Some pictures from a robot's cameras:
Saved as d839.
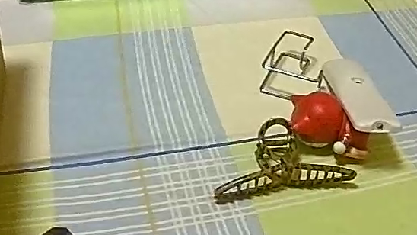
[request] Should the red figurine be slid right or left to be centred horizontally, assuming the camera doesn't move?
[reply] left
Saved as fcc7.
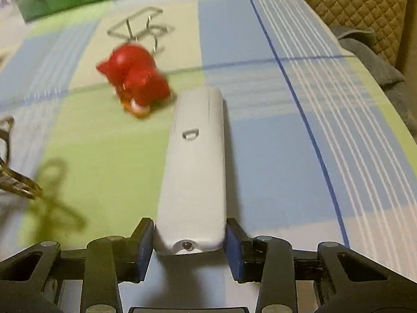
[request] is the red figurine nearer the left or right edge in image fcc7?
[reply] left
